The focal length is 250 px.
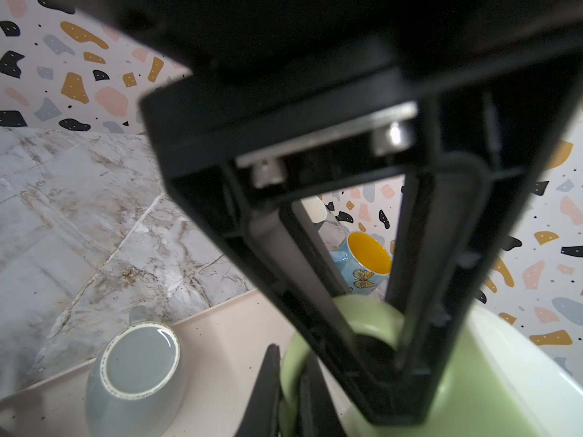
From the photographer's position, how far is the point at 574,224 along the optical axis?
14.60 inches

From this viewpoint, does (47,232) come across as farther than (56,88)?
No

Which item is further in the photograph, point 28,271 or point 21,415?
point 28,271

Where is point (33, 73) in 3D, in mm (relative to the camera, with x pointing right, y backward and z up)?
(-457, -431, 242)

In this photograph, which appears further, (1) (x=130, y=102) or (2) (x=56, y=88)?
(1) (x=130, y=102)

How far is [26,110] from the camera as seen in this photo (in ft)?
1.494

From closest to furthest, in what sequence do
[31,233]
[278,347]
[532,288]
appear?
[278,347] → [31,233] → [532,288]

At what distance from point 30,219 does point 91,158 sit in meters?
0.151

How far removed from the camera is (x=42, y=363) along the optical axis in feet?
0.776

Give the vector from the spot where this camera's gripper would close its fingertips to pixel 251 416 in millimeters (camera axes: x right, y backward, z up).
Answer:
(-8, 33, 3)

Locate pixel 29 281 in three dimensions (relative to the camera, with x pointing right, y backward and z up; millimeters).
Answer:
(-296, -276, -66)

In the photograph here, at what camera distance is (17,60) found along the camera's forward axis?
1.348 feet

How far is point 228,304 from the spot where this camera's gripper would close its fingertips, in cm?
27.7

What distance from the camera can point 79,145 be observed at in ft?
1.454

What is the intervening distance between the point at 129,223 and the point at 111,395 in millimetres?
270

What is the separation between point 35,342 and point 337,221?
586 mm

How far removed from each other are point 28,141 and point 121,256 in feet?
0.880

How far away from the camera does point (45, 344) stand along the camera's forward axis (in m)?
0.247

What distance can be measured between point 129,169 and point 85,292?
239 millimetres

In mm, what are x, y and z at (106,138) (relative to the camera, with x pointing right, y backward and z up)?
(-366, -484, 150)

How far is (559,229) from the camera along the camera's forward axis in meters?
0.382

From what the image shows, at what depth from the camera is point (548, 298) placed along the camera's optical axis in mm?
402

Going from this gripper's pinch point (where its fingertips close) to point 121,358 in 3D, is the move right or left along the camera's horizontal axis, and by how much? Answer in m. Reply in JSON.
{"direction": "left", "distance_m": 0.125}

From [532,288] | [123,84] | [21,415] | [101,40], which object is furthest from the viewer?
[123,84]

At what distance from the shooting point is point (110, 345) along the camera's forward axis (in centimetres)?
18.3

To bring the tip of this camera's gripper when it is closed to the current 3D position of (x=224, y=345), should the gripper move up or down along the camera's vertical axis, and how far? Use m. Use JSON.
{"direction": "down", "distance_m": 0.101}

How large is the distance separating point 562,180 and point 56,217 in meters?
0.735
